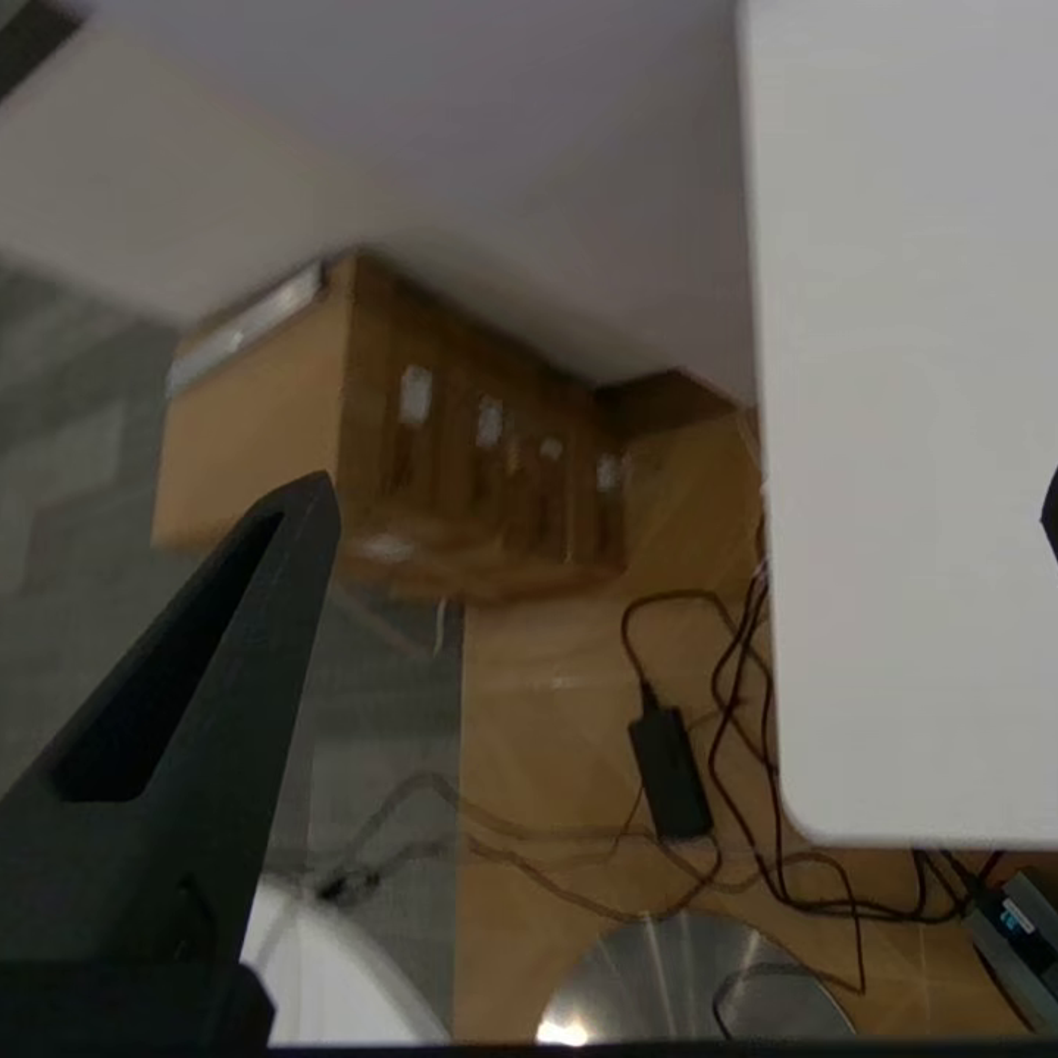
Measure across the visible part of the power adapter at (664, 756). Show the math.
True size ≈ 25.0 cm
Edge pixels: (643, 683), (688, 839)
Size in pixels = √((688 − 643)² + (839 − 683)²) = 162 px
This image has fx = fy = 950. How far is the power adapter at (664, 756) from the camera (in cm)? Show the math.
Distance = focal length × true size / size in pixels = 950 × 25.0 / 162 = 146.6 cm
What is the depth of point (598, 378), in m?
1.597
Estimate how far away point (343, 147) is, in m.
0.874
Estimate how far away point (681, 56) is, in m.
0.767
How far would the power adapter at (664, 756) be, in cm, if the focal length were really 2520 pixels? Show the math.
Distance = focal length × true size / size in pixels = 2520 × 25.0 / 162 = 388.9 cm
